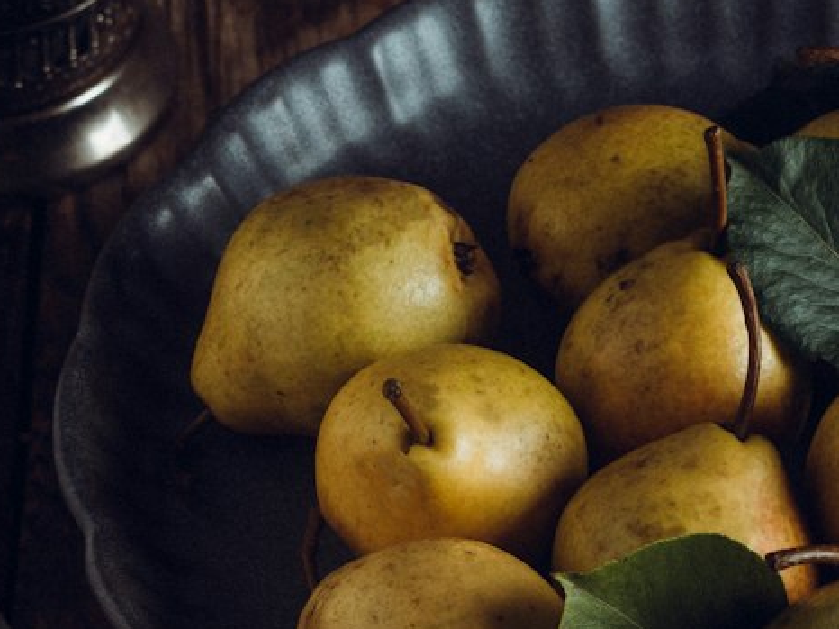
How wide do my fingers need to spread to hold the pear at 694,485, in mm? I'd say 51 mm.
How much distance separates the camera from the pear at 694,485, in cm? The depth is 81 cm.
